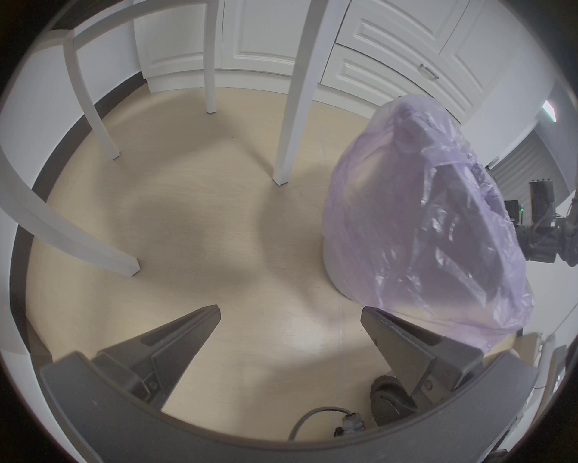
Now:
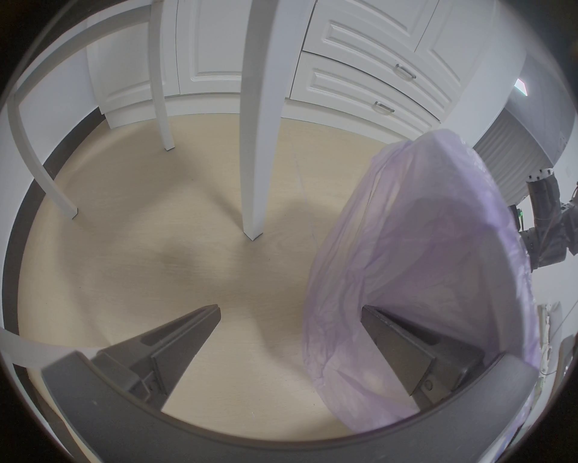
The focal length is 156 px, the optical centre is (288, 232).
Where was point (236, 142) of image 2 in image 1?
[270, 114]
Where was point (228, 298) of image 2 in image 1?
[254, 224]
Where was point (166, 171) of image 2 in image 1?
[208, 129]
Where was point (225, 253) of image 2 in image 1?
[256, 191]
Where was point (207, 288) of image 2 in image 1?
[237, 215]
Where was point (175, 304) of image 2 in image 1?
[208, 224]
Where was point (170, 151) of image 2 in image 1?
[212, 114]
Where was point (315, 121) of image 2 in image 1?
[342, 106]
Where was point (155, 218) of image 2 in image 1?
[198, 161]
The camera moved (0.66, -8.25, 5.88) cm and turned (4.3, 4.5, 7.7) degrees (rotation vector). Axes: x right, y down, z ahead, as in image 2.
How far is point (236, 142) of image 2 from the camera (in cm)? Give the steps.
Same point in image 1: (270, 114)
Lens distortion: too large to triangulate
Depth ~ 40.3 cm
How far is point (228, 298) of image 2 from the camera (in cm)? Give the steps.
Same point in image 1: (254, 224)
Lens distortion: too large to triangulate
Depth ~ 21.3 cm
